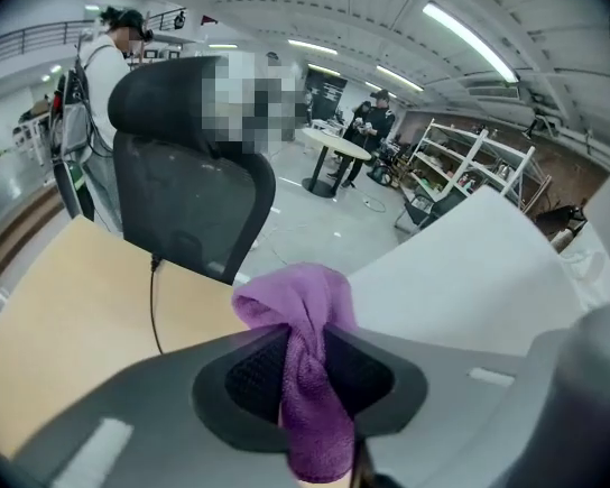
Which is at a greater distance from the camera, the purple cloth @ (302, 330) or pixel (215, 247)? pixel (215, 247)
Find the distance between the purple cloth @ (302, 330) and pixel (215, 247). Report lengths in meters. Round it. 0.30
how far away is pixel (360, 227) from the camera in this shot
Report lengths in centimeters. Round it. 214
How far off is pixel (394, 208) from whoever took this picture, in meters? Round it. 3.04
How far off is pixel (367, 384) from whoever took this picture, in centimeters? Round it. 6
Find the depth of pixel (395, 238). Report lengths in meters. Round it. 2.24
